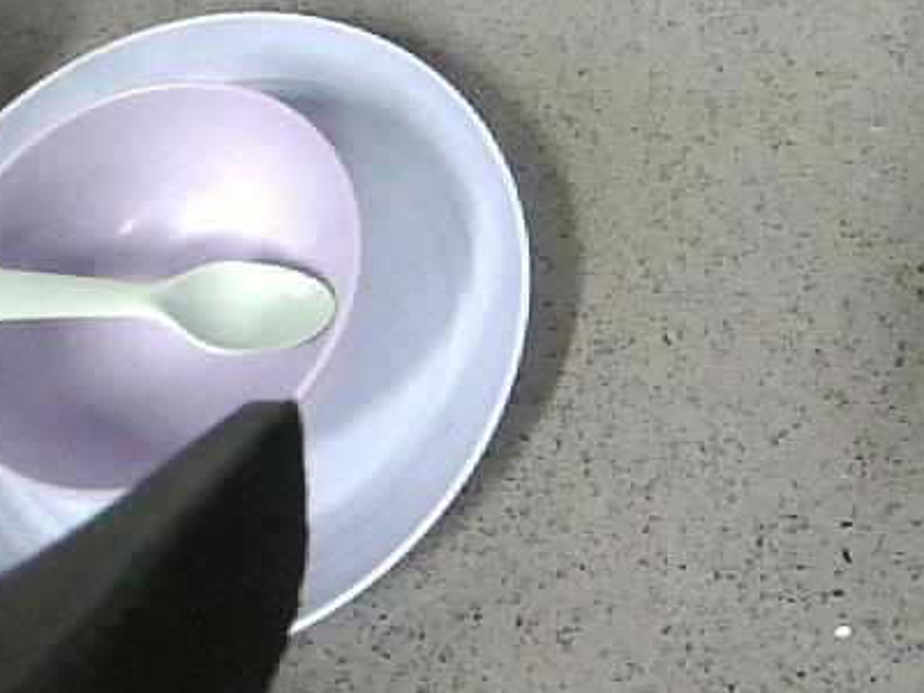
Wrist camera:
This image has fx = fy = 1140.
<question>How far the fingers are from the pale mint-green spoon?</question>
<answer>roughly 28.7 cm</answer>
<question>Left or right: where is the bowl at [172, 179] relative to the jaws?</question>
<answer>left</answer>
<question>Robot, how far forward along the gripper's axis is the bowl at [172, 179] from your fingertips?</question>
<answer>roughly 27.2 cm</answer>
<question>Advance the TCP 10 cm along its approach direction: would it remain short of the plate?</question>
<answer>yes</answer>
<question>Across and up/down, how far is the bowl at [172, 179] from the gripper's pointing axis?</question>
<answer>left: 15.5 cm; down: 6.2 cm</answer>
